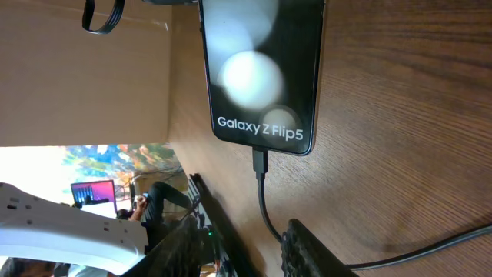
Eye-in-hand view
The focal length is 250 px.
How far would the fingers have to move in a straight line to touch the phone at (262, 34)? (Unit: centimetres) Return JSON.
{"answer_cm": 9.9}
